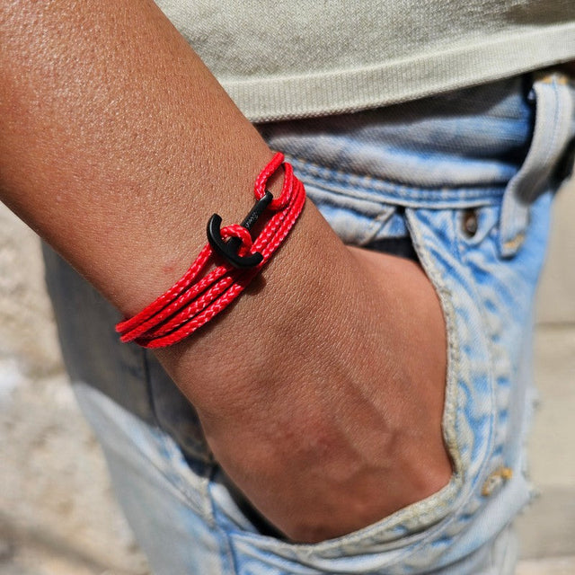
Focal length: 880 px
Prompt: Please report the distance between the lens and the black anchor clasp. [centimetres]
Response: That's 23.4 centimeters.

Prompt: depth of the red bracelet at (227, 274)
[centimetres]
Response: Close to 23.7 centimeters.

Prompt: If you measured from the camera, would the spot at (465, 251) or the spot at (192, 251) be closer?
Response: Should be the spot at (192, 251).

